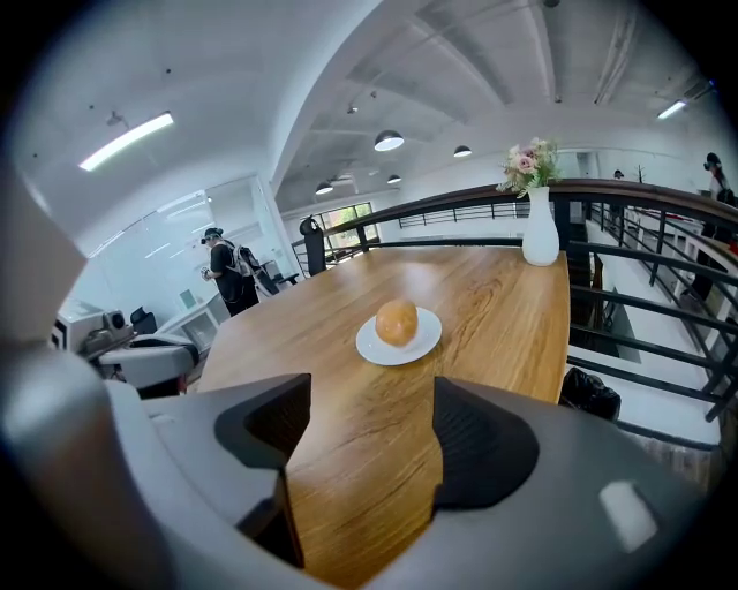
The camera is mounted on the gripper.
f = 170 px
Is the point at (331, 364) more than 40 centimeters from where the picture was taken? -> Nope
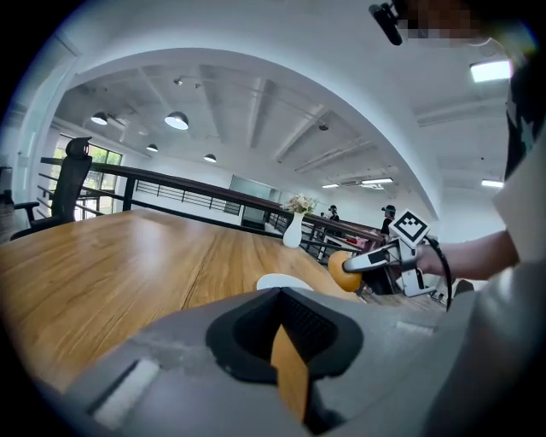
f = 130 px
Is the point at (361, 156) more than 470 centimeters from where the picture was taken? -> Nope
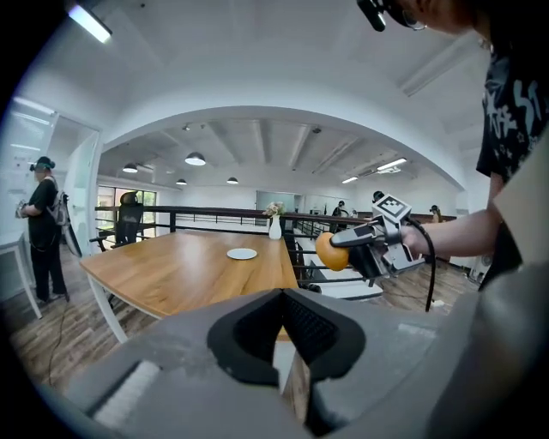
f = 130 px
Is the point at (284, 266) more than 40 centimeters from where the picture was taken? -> Yep
